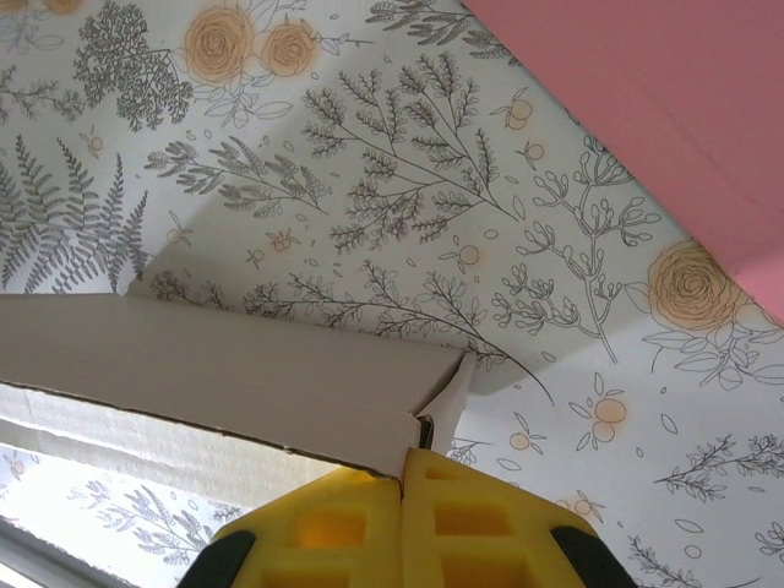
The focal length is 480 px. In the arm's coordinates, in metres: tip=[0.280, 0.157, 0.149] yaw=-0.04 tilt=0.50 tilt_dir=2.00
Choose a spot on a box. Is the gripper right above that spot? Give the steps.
Box: at (229, 407)
Going straight down, the gripper lands at: (463, 373)
Offset right in the picture ≈ -0.037 m
Offset up in the picture ≈ 0.013 m, after correcting for the viewing angle (in raw pixels, the point is below the landing spot)
Picture right, in the arm's axes = (cos(yaw), sin(yaw)) = (cos(-0.04), sin(-0.04)) = (0.999, -0.040)
Picture up, in the arm's axes = (-sin(yaw), cos(yaw)) = (0.040, 0.999)
Move = offset right × picture right + offset up × picture up = -0.037 × (0.999, -0.040) + 0.013 × (0.040, 0.999) = (-0.036, 0.014) m
New position = tip + move = (0.280, 0.157) + (-0.036, 0.014) = (0.244, 0.171) m
Length of the move = √((-0.036)² + 0.014²) = 0.039 m
Lined up (within 0.02 m)? 0.039 ≥ 0.02, so no
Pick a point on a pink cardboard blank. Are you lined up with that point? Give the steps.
Pink cardboard blank: at (674, 80)
Going straight down, the gripper lands at: (463, 373)
Offset right in the picture ≈ 0.085 m
Offset up in the picture ≈ 0.119 m
Picture right, in the arm's axes = (cos(yaw), sin(yaw)) = (cos(-0.04), sin(-0.04)) = (0.999, -0.040)
Picture up, in the arm's axes = (-sin(yaw), cos(yaw)) = (0.040, 0.999)
Move = offset right × picture right + offset up × picture up = 0.085 × (0.999, -0.040) + 0.119 × (0.040, 0.999) = (0.090, 0.115) m
New position = tip + move = (0.280, 0.157) + (0.090, 0.115) = (0.370, 0.272) m
Length of the move = √(0.090² + 0.115²) = 0.146 m
Lined up (within 0.02 m)? 0.146 ≥ 0.02, so no
